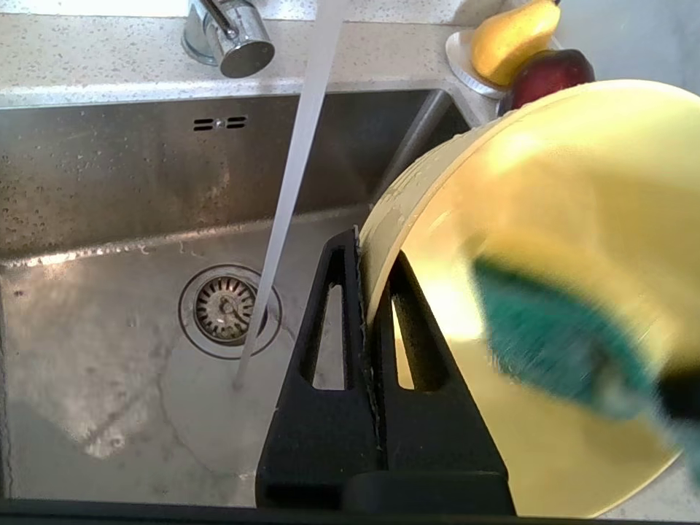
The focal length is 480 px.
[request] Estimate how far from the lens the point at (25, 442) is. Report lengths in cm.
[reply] approx. 40.3 cm
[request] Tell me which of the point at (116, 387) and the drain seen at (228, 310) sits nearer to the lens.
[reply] the point at (116, 387)
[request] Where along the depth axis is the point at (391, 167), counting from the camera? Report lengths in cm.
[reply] approx. 59.4 cm
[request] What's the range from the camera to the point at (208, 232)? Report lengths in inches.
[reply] approx. 22.1 in
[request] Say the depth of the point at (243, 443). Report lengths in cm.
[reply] approx. 46.7 cm
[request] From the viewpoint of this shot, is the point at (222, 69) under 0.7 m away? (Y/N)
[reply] Y
